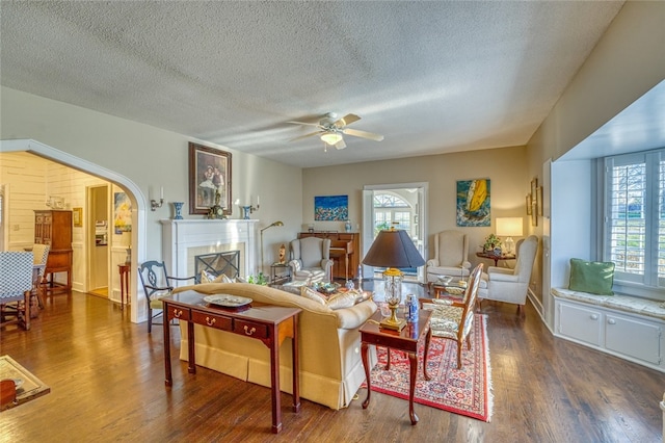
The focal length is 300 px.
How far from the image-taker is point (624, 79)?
2.04 m

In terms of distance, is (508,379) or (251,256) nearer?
(508,379)

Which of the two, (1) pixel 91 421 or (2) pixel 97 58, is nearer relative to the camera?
(1) pixel 91 421

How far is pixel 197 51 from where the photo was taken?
247 centimetres

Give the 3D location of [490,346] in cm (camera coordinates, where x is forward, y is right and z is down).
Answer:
(332, 178, 140)

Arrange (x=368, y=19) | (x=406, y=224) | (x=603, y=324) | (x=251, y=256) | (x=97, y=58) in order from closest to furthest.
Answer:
1. (x=368, y=19)
2. (x=97, y=58)
3. (x=603, y=324)
4. (x=251, y=256)
5. (x=406, y=224)

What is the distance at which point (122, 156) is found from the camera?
411 centimetres

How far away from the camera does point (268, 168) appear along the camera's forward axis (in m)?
6.82

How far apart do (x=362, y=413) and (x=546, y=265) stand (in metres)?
3.31

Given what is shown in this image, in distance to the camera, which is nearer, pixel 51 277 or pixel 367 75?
pixel 367 75

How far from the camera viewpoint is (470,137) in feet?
16.9

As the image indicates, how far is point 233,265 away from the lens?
18.7 ft

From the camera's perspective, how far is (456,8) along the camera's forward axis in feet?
6.40

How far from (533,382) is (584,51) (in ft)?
9.34

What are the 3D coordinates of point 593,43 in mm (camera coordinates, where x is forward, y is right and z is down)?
(2355, 2078, -1417)

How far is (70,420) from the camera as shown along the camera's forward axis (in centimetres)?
216

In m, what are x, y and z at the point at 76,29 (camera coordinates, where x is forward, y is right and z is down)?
(2.19, -1.90, -1.42)

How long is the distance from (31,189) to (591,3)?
9.15 meters

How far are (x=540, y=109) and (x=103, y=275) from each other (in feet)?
27.3

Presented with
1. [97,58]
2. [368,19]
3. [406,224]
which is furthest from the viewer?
[406,224]

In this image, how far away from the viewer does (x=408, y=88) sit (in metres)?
3.16

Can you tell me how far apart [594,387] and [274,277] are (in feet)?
18.2

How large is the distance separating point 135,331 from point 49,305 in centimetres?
251
